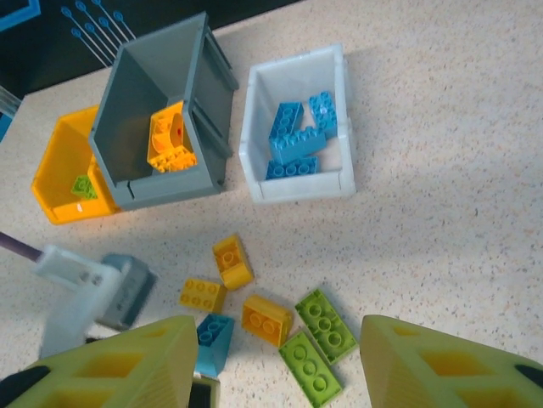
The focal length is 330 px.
Check whether the width of the yellow brick near 202,295 is under 10 mm. -> no
I'm wondering whether the white bin is less wide than 200 mm. -> yes
which one closer to camera, the blue brick near 321,104 or the yellow brick near 202,295? -> the yellow brick
